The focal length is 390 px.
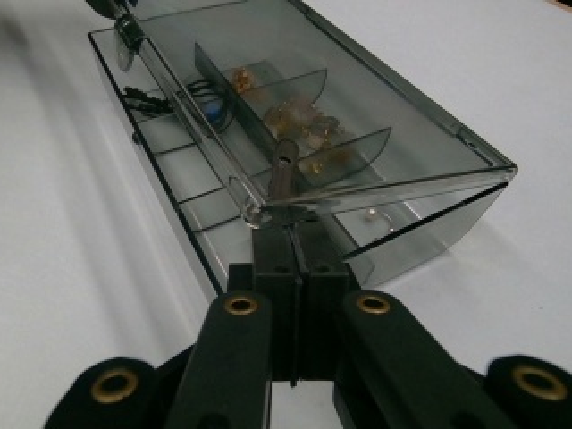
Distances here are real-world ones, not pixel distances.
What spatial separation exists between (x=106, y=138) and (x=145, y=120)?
25 millimetres

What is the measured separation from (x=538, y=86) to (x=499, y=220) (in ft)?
0.478

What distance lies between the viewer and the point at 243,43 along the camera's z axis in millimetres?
255

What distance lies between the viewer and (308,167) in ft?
0.621

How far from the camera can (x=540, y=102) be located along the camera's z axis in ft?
0.920

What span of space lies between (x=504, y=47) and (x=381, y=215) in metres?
0.224

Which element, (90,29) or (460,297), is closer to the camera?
(460,297)

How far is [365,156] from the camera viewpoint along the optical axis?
8.18 inches

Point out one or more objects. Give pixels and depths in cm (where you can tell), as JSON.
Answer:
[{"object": "lid", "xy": [338, 108], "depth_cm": 23.4}, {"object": "dark cord", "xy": [142, 97]}]

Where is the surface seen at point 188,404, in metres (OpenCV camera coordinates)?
(-0.012, 0.024, 0.048)

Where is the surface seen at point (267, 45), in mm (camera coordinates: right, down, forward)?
(-13, -116, 265)

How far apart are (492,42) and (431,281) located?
0.248m

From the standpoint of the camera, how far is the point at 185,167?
8.09 inches

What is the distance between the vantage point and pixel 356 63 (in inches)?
8.24

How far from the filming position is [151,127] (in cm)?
21.8

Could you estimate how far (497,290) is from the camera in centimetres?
18.2

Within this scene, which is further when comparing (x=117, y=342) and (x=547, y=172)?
(x=547, y=172)

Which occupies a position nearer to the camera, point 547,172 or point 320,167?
point 320,167
